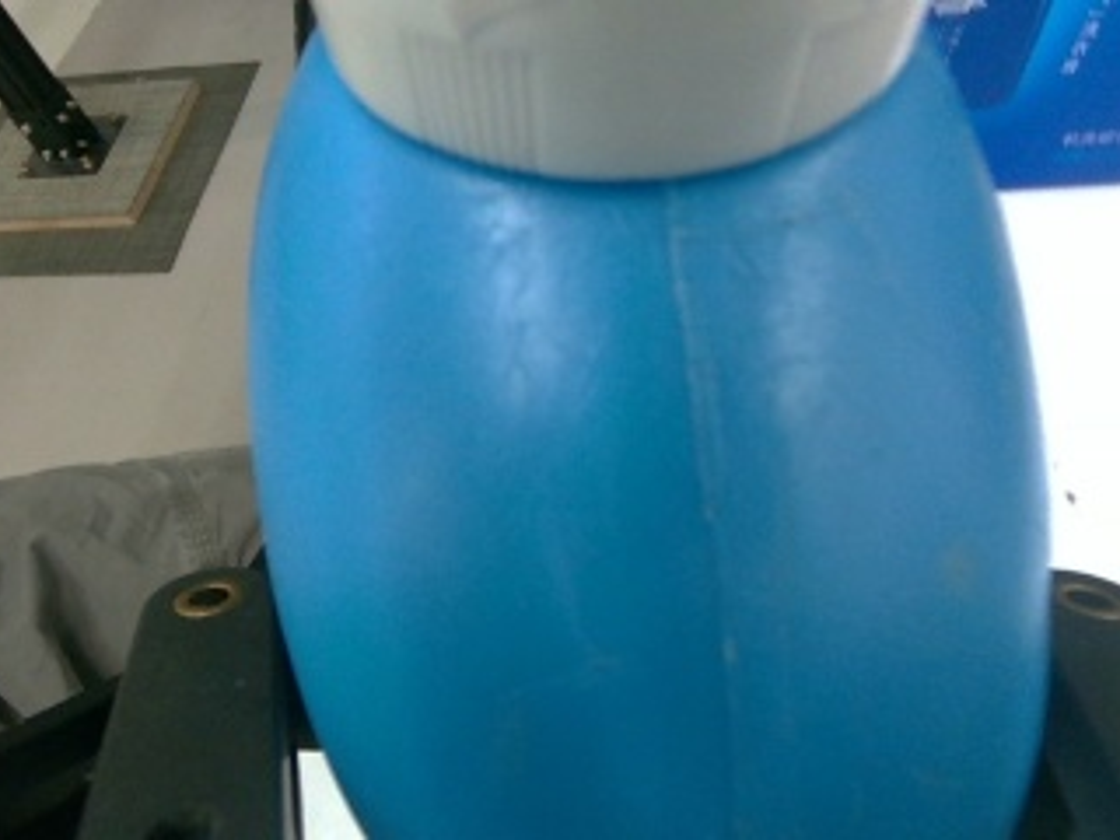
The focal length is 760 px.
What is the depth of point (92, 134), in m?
1.51
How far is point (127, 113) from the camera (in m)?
1.59
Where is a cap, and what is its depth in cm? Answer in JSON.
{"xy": [628, 82], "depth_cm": 4.8}
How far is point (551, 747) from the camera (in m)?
0.06
